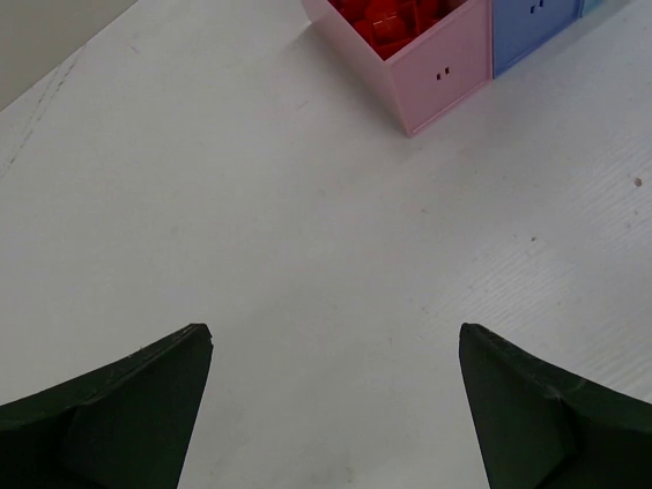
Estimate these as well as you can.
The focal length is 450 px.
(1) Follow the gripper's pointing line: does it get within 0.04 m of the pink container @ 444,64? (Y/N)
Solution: N
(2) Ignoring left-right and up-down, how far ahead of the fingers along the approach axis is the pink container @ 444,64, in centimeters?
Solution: 21.3 cm
